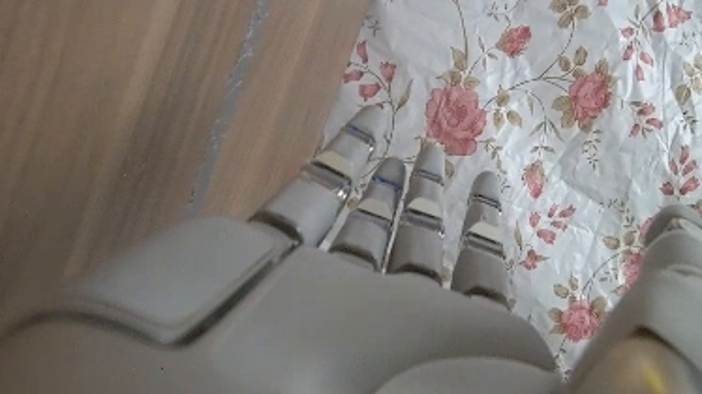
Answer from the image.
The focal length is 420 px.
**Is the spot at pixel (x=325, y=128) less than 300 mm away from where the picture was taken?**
No

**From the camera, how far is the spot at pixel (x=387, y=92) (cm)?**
51.2 cm

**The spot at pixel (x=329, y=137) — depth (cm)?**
53.7 cm

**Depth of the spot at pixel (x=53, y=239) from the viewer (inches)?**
7.5 in

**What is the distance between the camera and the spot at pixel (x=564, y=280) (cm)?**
51.1 cm

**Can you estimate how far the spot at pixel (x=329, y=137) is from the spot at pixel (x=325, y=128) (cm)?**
1.2 cm

